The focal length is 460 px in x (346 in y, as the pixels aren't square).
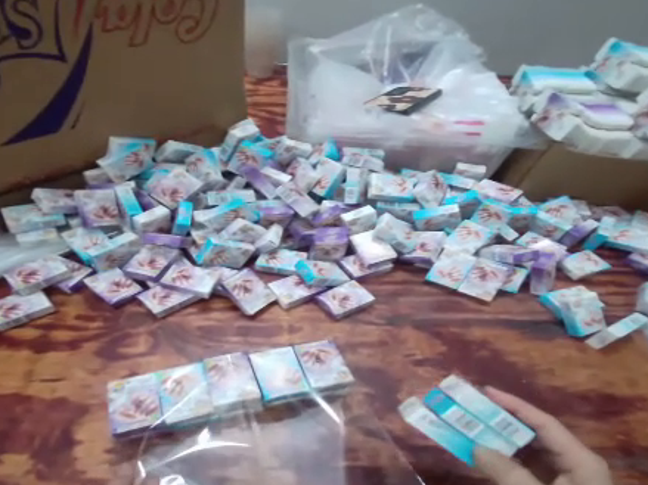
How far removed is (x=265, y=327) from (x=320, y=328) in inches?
2.38

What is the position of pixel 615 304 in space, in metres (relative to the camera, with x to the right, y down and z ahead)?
(0.368, 0.107, 0.607)

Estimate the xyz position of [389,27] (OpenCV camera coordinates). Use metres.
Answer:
(0.107, -0.477, 0.818)

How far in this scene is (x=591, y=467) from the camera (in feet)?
0.950

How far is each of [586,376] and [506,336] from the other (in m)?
0.094

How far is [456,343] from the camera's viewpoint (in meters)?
0.520

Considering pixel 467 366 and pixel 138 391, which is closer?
pixel 138 391

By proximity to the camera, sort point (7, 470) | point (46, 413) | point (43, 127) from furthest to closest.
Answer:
point (43, 127)
point (46, 413)
point (7, 470)

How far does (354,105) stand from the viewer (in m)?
0.701

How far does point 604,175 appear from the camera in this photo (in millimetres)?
770

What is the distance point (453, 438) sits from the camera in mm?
303

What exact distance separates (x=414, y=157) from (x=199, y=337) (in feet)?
1.485

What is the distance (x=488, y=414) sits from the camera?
304 mm

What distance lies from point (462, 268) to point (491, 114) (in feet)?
0.948

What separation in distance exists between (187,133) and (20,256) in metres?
0.293

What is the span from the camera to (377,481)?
1.270 ft

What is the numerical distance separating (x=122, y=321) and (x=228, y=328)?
0.117 meters

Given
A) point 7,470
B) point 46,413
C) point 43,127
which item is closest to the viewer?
point 7,470

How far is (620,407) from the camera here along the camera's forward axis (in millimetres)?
488

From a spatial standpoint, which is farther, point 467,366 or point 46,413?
point 467,366

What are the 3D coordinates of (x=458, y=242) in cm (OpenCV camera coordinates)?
(17.0, 0.2, 60.4)

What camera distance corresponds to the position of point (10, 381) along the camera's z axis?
16.50 inches

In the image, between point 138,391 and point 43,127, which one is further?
point 43,127
